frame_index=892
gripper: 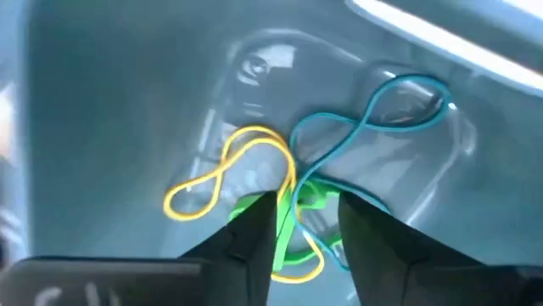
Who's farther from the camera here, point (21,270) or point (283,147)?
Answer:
point (283,147)
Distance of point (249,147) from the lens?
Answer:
around 12.8 cm
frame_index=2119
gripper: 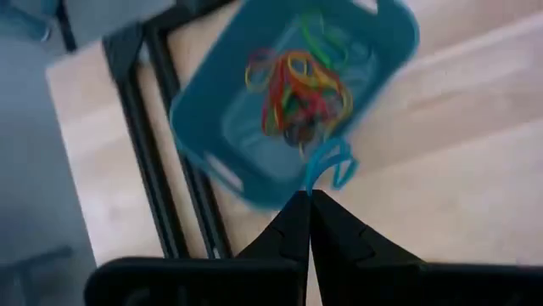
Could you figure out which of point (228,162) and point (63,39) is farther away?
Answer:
point (63,39)
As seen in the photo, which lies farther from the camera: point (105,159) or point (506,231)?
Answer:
point (105,159)
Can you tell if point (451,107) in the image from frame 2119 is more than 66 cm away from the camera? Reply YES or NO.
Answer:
NO
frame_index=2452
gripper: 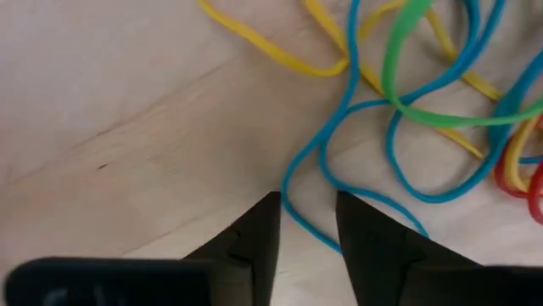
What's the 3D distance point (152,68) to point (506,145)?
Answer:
around 12.4 cm
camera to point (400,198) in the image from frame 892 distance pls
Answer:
around 13.2 cm
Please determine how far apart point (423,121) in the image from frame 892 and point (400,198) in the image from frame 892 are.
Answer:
around 3.9 cm
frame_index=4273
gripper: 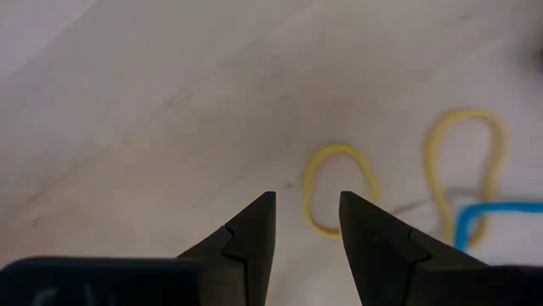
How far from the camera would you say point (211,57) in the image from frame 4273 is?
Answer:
around 11.5 cm
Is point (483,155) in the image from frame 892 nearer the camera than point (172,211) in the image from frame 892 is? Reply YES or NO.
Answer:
YES
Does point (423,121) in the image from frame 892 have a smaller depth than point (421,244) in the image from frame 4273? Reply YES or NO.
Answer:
NO
